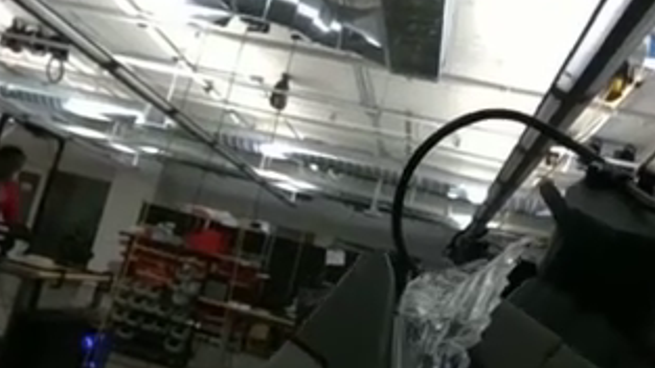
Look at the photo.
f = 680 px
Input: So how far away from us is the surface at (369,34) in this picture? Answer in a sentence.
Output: The camera sees the surface at (369,34) at a depth of 373cm.
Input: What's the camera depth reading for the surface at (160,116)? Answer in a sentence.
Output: The distance from the camera to the surface at (160,116) is 552cm.
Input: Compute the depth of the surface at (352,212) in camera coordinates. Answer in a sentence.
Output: The picture puts the surface at (352,212) at a depth of 556cm.
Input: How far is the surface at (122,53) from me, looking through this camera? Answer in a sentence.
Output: The surface at (122,53) lies at roughly 525cm from the camera.
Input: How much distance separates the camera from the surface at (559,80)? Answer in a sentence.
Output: In camera coordinates, the surface at (559,80) has a depth of 288cm.
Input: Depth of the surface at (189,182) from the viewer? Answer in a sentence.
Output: The estimated depth of the surface at (189,182) from the camera is 559cm.
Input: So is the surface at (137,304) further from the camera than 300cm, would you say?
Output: Yep.
